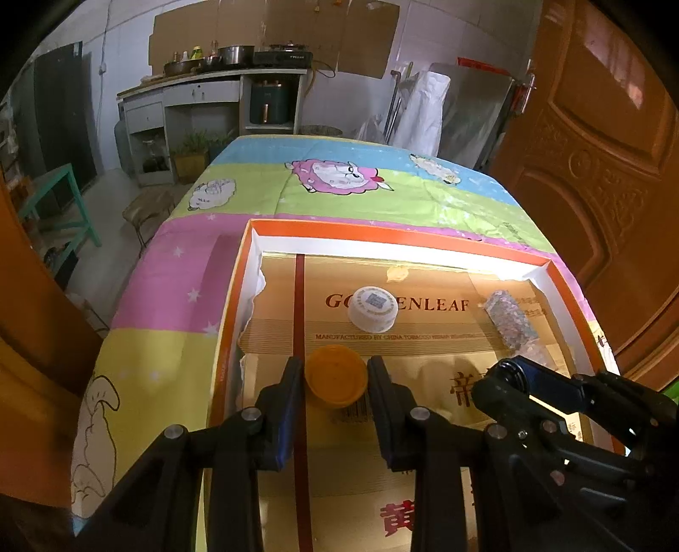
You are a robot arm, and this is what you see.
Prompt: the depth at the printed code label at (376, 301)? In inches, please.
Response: Roughly 6.3 inches

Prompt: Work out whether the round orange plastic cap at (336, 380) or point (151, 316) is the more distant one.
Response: Point (151, 316)

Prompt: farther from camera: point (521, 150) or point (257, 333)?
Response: Point (521, 150)

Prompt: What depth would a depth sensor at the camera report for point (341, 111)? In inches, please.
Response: Roughly 59.2 inches

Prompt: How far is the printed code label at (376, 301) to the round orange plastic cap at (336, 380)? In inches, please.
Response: Roughly 2.4 inches

